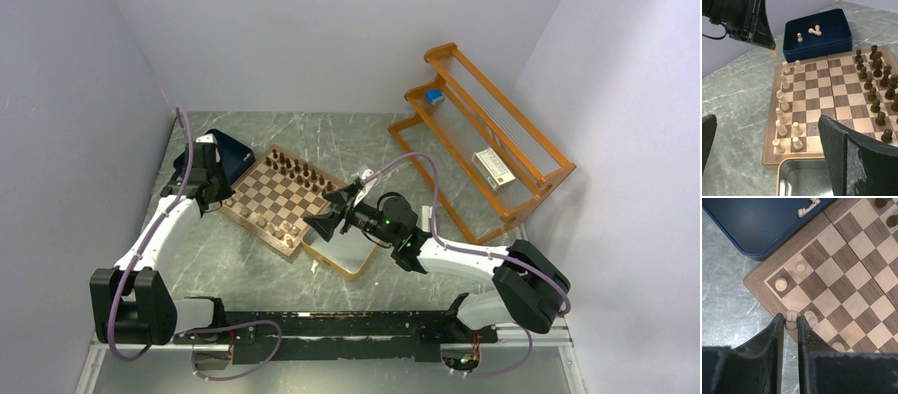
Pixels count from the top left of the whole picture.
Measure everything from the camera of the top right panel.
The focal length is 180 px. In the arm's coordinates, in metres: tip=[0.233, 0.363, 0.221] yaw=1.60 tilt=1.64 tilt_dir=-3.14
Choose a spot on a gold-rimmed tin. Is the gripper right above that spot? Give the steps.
Gold-rimmed tin: pixel (806, 179)
Where the gripper would land: (808, 193)
Error right in the image ≈ 0.000 m
Error up in the image ≈ 0.022 m
Image right, in the arm's axes = (cos(yaw), sin(yaw)) = (cos(1.60), sin(1.60)) = (-0.029, 1.000)
Image up, in the arm's axes = (-sin(yaw), cos(yaw)) = (-1.000, -0.029)
Move = error right × image right + error up × image up = 0.000 × (-0.029, 1.000) + 0.022 × (-1.000, -0.029) = (-0.022, -0.001) m
New position = tip + move = (0.233, 0.363) + (-0.022, -0.001) = (0.211, 0.362) m
Length of the move = √((-0.022)² + (-0.001)²) = 0.022 m
Lined up (within 0.02 m)? 0.022 ≥ 0.02, so no
